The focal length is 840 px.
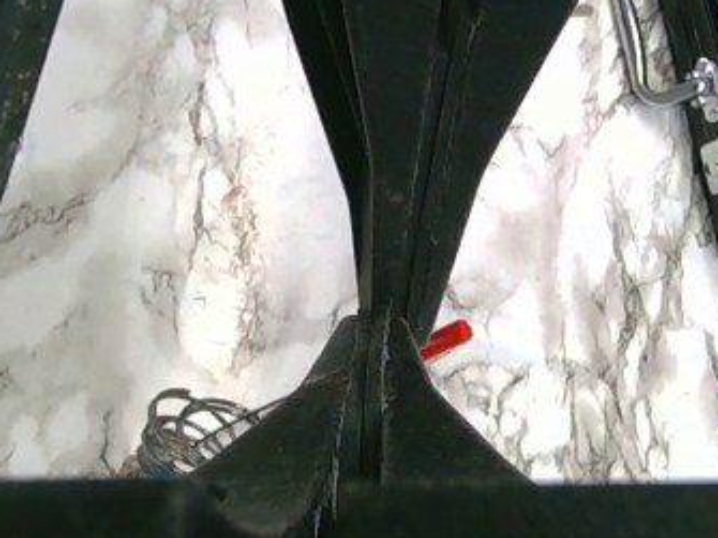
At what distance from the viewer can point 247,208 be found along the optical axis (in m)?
0.382

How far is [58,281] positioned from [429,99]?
0.261m

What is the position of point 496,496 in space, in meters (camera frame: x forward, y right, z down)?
(0.034, 0.006, 0.009)

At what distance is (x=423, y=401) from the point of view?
0.343 ft

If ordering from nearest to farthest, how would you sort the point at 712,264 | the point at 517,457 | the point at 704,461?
the point at 517,457 < the point at 704,461 < the point at 712,264

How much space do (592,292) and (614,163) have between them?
0.076 meters

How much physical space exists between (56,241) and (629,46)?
1.064 ft

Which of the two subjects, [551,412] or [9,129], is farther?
[551,412]

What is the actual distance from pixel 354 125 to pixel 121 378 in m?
0.222

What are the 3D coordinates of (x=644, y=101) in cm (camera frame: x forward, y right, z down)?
(46.3, 16.1, -9.5)

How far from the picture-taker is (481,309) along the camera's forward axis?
409mm

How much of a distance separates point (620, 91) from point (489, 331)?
16.6 cm

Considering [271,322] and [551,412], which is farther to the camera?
[551,412]

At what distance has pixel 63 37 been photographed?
1.215 feet

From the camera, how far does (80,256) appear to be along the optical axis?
35.5 centimetres

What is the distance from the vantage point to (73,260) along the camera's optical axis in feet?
1.159

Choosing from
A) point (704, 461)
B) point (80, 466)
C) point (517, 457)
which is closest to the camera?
point (80, 466)

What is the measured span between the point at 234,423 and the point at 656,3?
34.6 centimetres

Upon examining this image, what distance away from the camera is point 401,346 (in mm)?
129

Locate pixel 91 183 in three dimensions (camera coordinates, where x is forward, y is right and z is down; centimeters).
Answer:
(36.2, -11.3, -3.7)

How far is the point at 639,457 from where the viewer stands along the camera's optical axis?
42.0 cm

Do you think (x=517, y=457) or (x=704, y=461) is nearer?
(x=517, y=457)

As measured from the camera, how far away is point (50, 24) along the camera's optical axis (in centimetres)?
38.1
